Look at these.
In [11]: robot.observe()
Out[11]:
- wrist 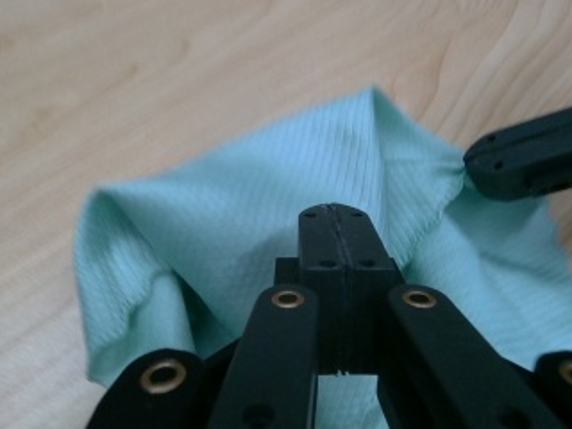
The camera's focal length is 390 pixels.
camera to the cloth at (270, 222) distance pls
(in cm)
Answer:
11.1
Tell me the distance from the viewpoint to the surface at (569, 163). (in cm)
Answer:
12.5
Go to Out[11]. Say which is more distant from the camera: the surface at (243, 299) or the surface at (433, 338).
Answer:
surface at (243, 299)
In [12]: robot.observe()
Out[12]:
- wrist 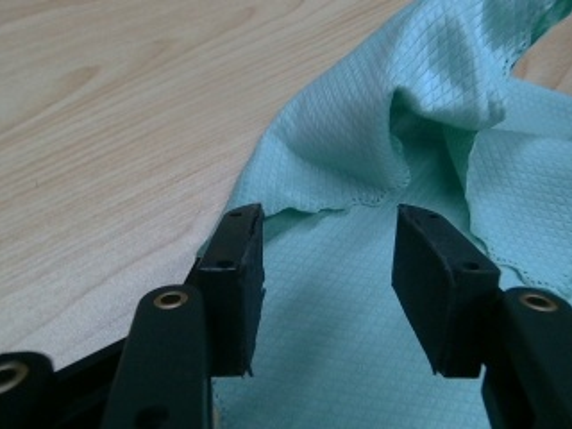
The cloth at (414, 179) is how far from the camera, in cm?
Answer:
15.3
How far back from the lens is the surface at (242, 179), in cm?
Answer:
14.7
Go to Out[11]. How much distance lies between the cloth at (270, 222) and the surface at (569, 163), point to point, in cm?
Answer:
10.0
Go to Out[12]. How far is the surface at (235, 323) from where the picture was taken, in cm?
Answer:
7.5
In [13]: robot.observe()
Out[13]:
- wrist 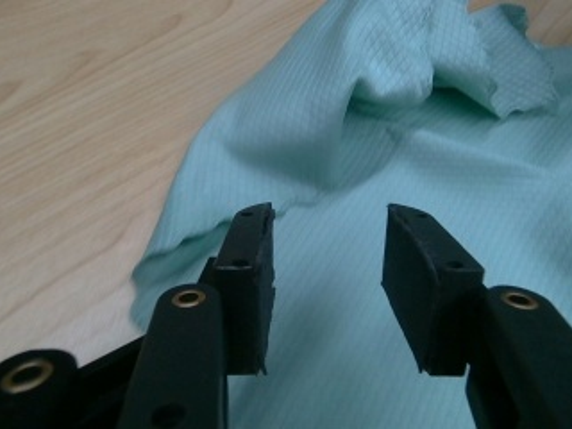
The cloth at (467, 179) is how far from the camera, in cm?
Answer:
16.2
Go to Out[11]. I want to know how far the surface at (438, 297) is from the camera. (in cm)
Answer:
7.1
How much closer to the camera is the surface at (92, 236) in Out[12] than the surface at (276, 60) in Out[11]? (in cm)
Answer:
8.2
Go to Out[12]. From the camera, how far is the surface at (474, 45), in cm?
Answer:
12.0
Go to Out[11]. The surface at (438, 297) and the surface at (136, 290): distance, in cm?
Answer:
9.5
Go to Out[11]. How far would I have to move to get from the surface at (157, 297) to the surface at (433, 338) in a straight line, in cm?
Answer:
9.0
